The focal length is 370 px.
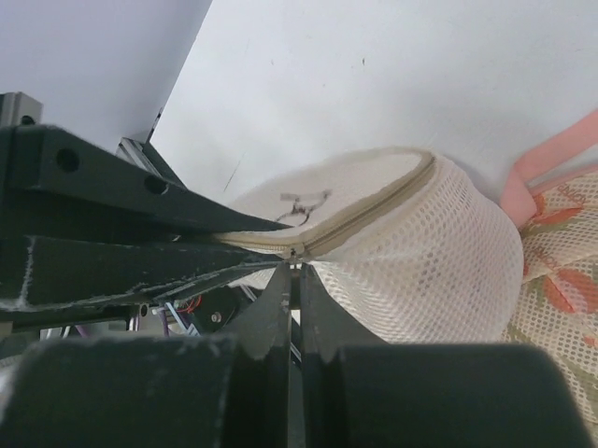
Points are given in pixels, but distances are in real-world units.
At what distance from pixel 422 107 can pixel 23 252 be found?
329mm

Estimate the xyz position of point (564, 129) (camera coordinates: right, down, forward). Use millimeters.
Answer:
(202, -76, 275)

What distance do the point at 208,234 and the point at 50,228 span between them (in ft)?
0.197

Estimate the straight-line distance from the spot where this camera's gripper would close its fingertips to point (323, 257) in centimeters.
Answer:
1.3

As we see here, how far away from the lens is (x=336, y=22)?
0.400 metres

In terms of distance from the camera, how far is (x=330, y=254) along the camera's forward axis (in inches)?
5.91

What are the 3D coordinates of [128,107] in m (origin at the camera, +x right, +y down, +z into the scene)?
(-0.308, -0.218, 0.650)

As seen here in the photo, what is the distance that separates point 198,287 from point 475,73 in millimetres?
292

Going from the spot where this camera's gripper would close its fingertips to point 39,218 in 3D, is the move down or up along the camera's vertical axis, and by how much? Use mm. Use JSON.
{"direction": "up", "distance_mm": 21}

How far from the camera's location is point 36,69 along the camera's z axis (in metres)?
0.527

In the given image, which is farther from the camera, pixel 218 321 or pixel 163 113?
pixel 163 113

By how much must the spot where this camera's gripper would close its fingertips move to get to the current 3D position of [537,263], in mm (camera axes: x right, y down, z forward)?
(163, 6, 96)

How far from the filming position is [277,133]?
44.5 centimetres

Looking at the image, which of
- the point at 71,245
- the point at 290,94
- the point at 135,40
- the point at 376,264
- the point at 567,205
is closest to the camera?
the point at 71,245

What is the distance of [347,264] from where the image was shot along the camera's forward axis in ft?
0.514

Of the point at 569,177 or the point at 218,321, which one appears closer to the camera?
the point at 569,177

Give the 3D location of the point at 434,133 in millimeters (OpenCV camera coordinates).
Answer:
(123, -88, 333)

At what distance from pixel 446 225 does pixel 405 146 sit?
0.184 meters

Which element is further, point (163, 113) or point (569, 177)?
point (163, 113)

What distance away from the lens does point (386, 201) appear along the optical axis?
16.6cm

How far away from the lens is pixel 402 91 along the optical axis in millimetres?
353

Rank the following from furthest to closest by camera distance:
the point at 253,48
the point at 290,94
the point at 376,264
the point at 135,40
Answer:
the point at 135,40 → the point at 253,48 → the point at 290,94 → the point at 376,264

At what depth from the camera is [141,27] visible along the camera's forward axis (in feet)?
1.896

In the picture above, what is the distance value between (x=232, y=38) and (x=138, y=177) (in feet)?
1.448

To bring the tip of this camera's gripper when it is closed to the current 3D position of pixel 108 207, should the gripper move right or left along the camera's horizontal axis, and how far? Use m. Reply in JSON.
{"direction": "left", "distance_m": 0.066}

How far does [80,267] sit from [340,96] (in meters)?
0.338

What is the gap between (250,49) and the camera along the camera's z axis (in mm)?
479
